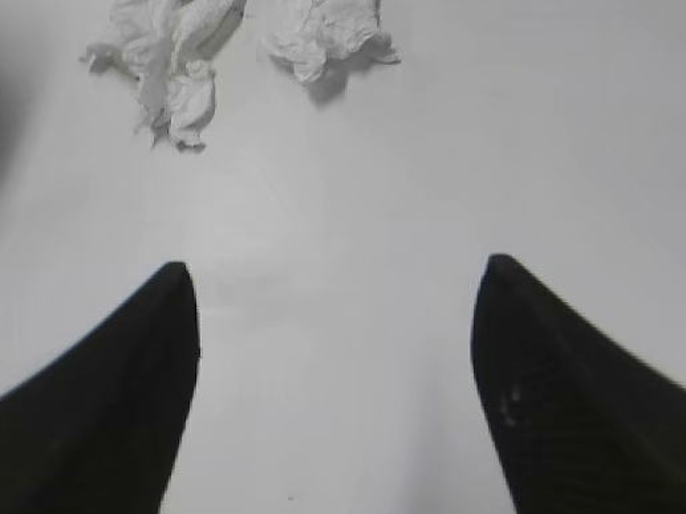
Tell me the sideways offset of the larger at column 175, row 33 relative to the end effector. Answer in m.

0.080 meters to the left.

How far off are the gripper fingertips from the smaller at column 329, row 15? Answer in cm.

23.5 centimeters.

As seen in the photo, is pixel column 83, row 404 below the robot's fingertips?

Yes.

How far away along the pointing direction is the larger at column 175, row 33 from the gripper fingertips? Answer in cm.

24.3 centimeters.

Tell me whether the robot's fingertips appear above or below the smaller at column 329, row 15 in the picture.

Below.

